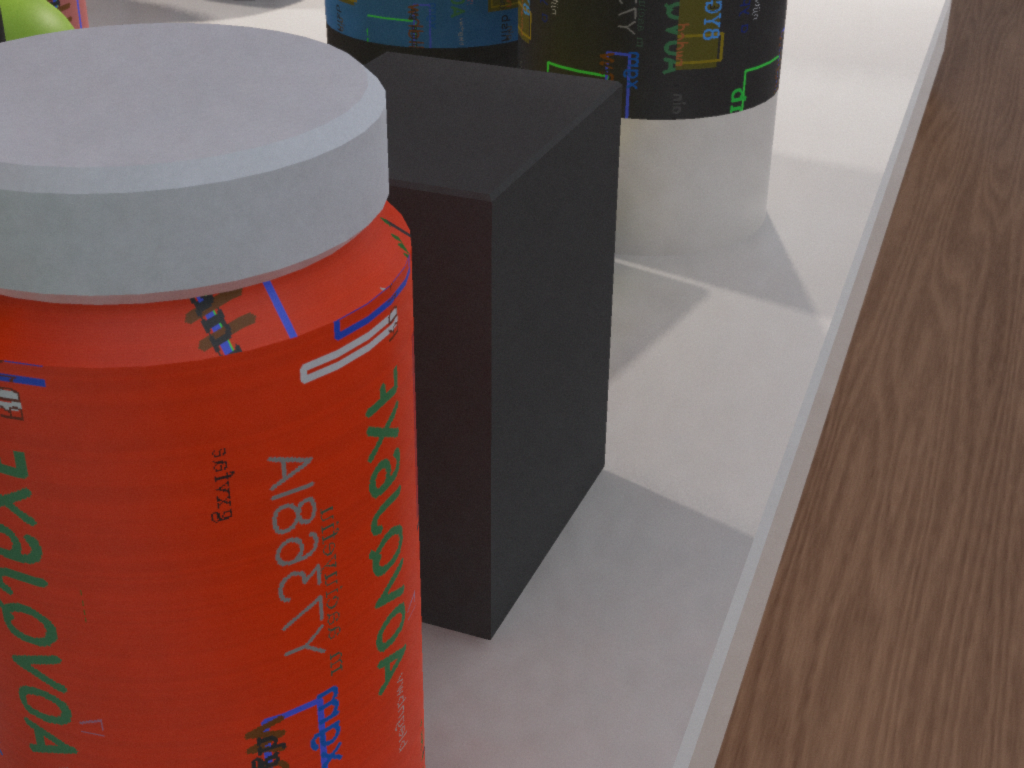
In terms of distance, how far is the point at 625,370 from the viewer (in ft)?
1.16

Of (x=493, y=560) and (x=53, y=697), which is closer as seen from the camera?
(x=53, y=697)

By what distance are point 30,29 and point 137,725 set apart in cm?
27.7

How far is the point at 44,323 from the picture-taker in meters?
0.15

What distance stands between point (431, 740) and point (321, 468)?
3.54 inches

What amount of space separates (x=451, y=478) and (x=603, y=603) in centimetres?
4.4

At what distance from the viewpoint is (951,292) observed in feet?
7.49

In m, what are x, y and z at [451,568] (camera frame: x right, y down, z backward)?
(-0.011, 0.033, -0.257)

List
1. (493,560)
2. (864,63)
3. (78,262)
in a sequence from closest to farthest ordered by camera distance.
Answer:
1. (78,262)
2. (493,560)
3. (864,63)

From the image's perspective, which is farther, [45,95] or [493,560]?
[493,560]

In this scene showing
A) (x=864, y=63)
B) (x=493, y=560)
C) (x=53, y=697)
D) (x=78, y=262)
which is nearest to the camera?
(x=78, y=262)

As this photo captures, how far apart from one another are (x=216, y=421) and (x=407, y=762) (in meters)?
0.07

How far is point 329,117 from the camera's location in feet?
0.51

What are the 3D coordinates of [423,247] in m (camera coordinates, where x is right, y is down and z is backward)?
(-0.014, -0.021, -0.229)

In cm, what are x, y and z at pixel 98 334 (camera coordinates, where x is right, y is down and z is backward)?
(-4.3, -0.5, -15.0)

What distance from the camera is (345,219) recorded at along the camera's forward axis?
0.16 metres

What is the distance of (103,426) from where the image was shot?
152mm

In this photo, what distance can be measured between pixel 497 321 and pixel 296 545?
0.07 meters

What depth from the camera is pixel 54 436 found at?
153 millimetres

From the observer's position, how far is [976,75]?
10.758 feet

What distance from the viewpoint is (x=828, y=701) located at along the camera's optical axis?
1.45m

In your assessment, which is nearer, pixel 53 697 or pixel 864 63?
pixel 53 697

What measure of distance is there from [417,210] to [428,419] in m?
0.04
